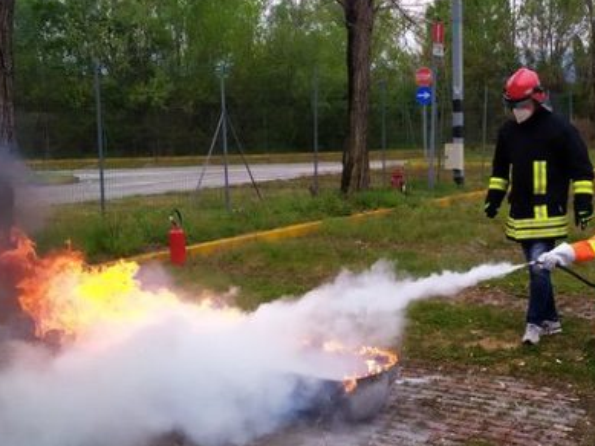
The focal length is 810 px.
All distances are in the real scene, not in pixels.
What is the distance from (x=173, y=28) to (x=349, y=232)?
23.9 metres

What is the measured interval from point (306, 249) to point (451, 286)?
4.72 m

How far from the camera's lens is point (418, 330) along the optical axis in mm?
6937

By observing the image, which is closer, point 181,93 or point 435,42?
point 435,42

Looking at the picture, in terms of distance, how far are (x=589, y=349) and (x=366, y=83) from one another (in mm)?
10564

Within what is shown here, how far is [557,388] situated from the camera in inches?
210

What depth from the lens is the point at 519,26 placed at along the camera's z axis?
115ft

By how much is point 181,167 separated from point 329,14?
553 inches

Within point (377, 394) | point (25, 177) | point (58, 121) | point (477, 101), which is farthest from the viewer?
point (477, 101)

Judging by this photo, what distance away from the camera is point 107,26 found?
40.0 ft

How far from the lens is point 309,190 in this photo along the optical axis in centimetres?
1825

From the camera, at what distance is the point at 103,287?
195 inches

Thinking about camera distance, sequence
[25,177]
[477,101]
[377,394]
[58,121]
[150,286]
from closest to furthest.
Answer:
[377,394], [25,177], [150,286], [58,121], [477,101]

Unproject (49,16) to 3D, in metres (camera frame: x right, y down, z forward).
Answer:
(-8.37, -7.05, 28.35)

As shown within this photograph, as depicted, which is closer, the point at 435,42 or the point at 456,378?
the point at 456,378

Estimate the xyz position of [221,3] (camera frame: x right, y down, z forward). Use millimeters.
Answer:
(-3173, -9228, 34408)

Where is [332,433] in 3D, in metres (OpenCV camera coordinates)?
(0.21, 1.22, 4.73)

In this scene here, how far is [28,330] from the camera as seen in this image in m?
4.78

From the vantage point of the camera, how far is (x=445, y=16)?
32122mm

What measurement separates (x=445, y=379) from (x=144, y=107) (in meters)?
25.3

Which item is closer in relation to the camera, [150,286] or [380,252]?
[150,286]

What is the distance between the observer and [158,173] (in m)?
24.3

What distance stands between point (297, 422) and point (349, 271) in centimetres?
463
